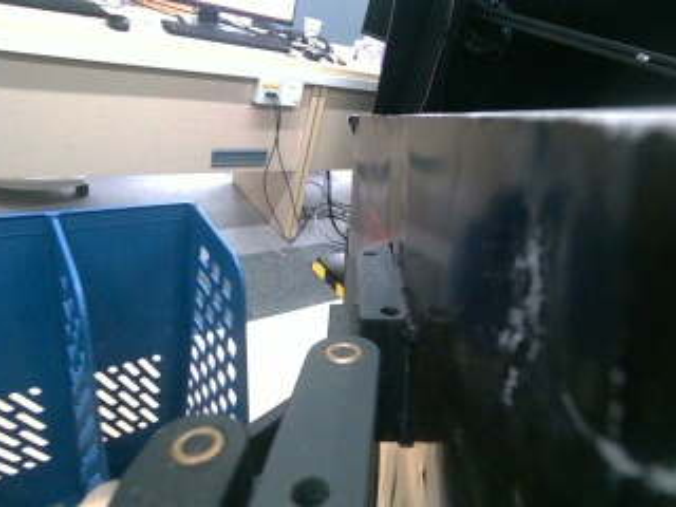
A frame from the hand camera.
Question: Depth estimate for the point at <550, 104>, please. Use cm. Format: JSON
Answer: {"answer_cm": 137.9}

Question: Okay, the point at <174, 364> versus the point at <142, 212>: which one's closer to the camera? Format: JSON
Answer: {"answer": "point at <142, 212>"}

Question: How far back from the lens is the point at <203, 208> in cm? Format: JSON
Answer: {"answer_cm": 207.7}

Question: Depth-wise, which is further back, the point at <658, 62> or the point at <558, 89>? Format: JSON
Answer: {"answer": "point at <558, 89>"}

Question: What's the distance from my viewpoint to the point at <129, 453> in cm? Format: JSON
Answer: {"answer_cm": 41.2}

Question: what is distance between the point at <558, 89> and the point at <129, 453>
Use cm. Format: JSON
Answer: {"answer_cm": 142.6}

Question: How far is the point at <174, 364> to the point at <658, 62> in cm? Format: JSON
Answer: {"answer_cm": 125.9}

